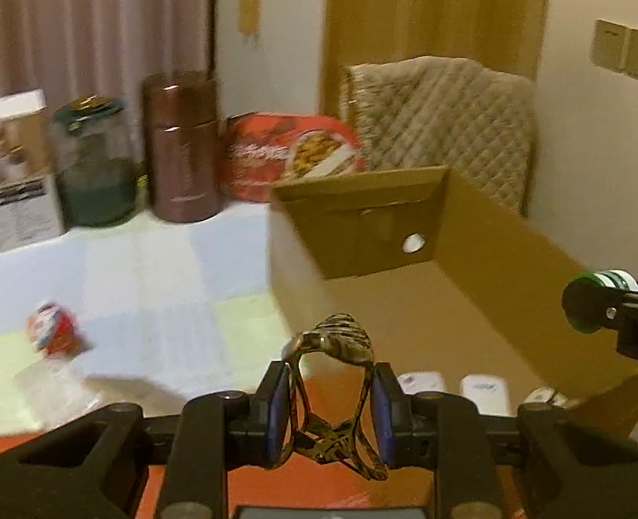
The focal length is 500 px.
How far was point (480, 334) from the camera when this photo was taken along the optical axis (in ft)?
1.642

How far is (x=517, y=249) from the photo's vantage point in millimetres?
457

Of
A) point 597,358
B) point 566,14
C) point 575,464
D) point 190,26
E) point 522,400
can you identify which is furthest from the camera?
point 190,26

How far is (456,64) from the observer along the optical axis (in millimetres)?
822

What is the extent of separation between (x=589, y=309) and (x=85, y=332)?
459mm

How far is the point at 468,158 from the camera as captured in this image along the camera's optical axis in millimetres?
899

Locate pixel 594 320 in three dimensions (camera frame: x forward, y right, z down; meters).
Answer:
(0.205, 0.128, 0.029)

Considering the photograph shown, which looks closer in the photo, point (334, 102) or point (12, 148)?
point (12, 148)

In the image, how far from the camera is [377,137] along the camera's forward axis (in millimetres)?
803

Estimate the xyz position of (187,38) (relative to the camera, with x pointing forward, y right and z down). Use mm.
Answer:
(1410, -416, -691)

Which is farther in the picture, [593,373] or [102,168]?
[102,168]

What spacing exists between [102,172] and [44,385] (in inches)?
13.14

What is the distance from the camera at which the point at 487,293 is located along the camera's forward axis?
517mm

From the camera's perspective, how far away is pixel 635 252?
821 mm

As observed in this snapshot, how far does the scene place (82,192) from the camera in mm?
613

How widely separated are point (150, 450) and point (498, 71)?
3.294 ft

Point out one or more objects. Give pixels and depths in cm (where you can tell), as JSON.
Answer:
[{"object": "pale checked cloth", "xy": [145, 283], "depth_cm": 55.2}, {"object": "white carton", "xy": [4, 180], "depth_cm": 54.0}, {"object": "clear packet", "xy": [56, 391]}, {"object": "brown canister", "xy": [182, 146], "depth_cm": 62.4}, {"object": "hair clip", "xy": [336, 395]}, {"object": "green glass jar", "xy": [95, 170]}]

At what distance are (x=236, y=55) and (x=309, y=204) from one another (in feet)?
2.882
